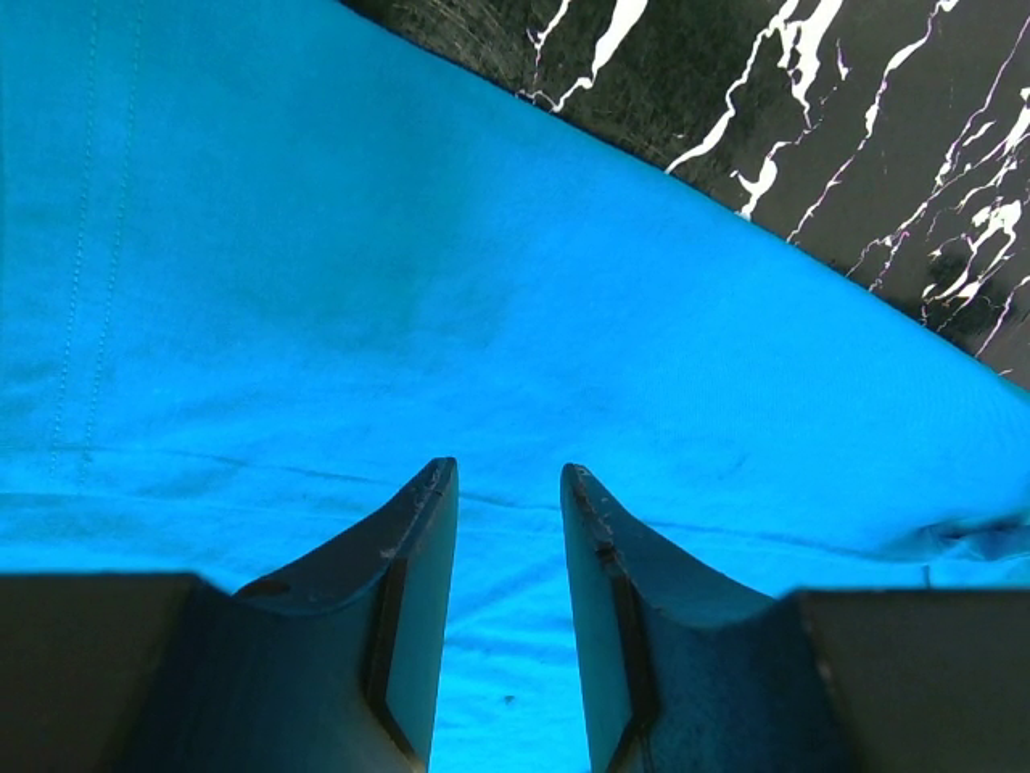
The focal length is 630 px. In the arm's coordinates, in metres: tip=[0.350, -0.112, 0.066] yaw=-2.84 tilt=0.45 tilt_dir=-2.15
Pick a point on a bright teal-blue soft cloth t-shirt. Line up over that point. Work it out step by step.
Bright teal-blue soft cloth t-shirt: pixel (313, 264)
Spot straight below the gripper: (451, 366)
Gap right in the picture ~ -0.035 m
Gap up in the picture ~ 0.037 m
Picture right, in the arm's axes = (cos(yaw), sin(yaw)) = (cos(-2.84), sin(-2.84)) = (-0.955, -0.297)
Picture up, in the arm's axes = (-sin(yaw), cos(yaw)) = (0.297, -0.955)
Move = gap right * picture right + gap up * picture up = -0.035 * (-0.955, -0.297) + 0.037 * (0.297, -0.955) = (0.044, -0.025) m
New position = tip + move = (0.350, -0.112) + (0.044, -0.025) = (0.394, -0.137) m
Distance to move = sqrt(0.044**2 + (-0.025)**2) = 0.051 m
Lined up already (within 0.02 m)? 0.051 >= 0.02, so no
